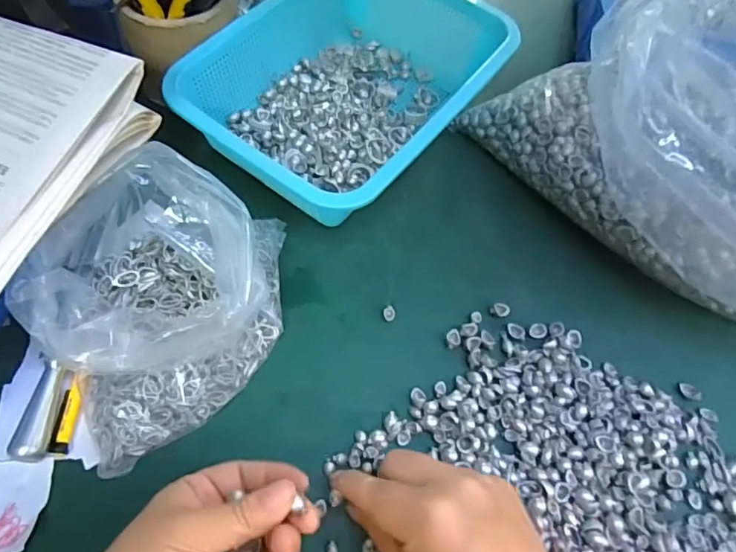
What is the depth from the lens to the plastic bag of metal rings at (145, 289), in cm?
34.1
